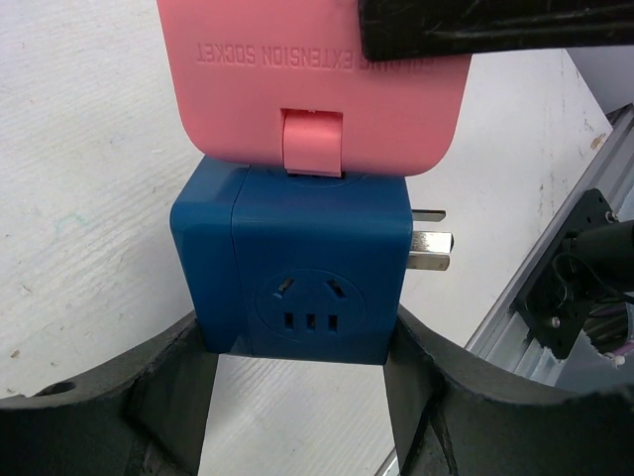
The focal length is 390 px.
(1) Is it the case that the blue socket cube at column 307, row 279 is closer to the camera than the point at column 387, row 372? Answer yes or no.
Solution: Yes
(2) The point at column 137, row 257 — depth? No need to be exact.
Solution: Around 20cm
(3) Determine whether the point at column 147, row 292 is positioned farther from the camera than the point at column 380, row 267. Answer yes or no.
Solution: Yes
(4) Compute the depth of the point at column 296, row 17 in camera coordinates. No need to be exact.
Solution: Around 8cm
(5) please estimate depth for the point at column 602, row 221
No need to be exact.
Solution: Around 42cm
(6) What's the camera depth reading for the point at column 307, row 195? No need to be exact.
Solution: Around 10cm
(7) So how far is the point at column 296, row 17 from the blue socket cube at column 307, row 279? No need to be exact.
Solution: Around 6cm
